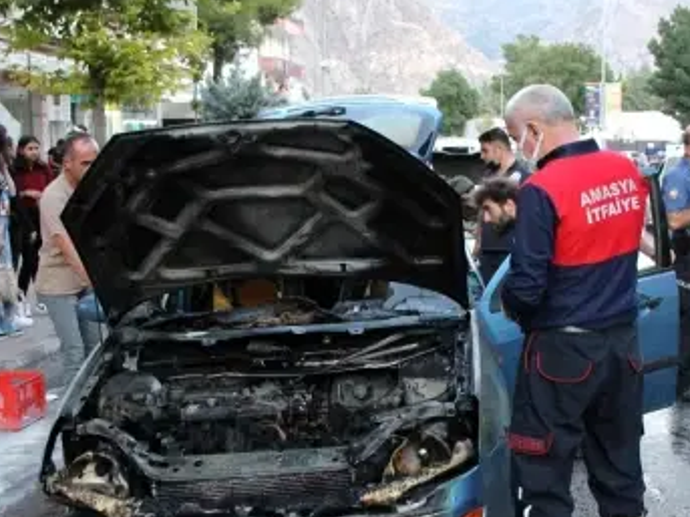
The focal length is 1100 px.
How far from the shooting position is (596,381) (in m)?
3.89

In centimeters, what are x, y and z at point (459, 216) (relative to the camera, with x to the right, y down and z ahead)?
(50, -18, 473)

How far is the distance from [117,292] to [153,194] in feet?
1.93

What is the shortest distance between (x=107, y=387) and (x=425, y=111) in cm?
438

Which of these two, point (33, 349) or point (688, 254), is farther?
point (33, 349)

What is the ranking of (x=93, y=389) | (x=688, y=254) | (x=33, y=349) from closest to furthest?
1. (x=93, y=389)
2. (x=688, y=254)
3. (x=33, y=349)

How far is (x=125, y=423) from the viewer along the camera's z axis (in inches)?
184

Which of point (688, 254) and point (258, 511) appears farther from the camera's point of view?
point (688, 254)

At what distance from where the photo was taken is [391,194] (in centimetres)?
477

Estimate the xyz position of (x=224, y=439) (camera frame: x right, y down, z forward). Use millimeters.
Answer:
(-505, 761, 4637)

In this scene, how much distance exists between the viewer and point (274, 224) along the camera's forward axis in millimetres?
5032

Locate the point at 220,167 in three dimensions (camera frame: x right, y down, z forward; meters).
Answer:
(-0.53, -0.39, 4.79)

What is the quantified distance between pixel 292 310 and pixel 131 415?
3.25ft

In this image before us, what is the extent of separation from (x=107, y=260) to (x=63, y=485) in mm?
1235

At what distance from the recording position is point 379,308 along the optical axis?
5338 millimetres

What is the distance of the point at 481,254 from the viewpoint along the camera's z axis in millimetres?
7301

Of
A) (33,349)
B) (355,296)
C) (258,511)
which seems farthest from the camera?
(33,349)

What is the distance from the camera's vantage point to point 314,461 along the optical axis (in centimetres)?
407

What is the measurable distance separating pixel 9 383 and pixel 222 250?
3.04 meters

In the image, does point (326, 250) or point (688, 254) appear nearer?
point (326, 250)

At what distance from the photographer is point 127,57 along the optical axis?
40.1 ft

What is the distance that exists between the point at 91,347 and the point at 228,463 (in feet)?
11.8

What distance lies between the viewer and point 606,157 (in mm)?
3927
